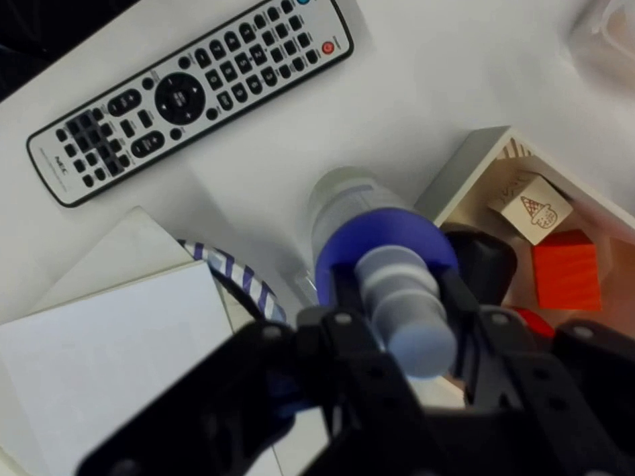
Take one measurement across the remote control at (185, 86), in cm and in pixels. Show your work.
Real size ≈ 4.8 cm
Endpoints: (169, 56), (210, 130)
Size in the image = √((210 - 169)² + (130 - 56)²) = 85 px
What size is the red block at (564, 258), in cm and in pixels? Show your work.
Real size ≈ 4.8 cm
Endpoints: (562, 231), (570, 309)
Size in the image = √((570 - 562)² + (309 - 231)²) = 78 px
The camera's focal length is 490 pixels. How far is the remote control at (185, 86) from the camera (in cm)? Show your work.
Depth = focal length × real size / size in the image = 490 × 4.8 / 85 = 27.7 cm
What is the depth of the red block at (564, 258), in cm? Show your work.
Depth = focal length × real size / size in the image = 490 × 4.8 / 78 = 30.2 cm
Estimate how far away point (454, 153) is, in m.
0.319
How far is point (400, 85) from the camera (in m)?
0.310
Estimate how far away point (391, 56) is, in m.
0.307
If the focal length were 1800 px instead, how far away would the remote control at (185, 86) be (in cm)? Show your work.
Depth = focal length × real size / size in the image = 1800 × 4.8 / 85 = 101.6 cm
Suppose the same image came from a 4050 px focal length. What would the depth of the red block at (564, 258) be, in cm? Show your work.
Depth = focal length × real size / size in the image = 4050 × 4.8 / 78 = 249.2 cm
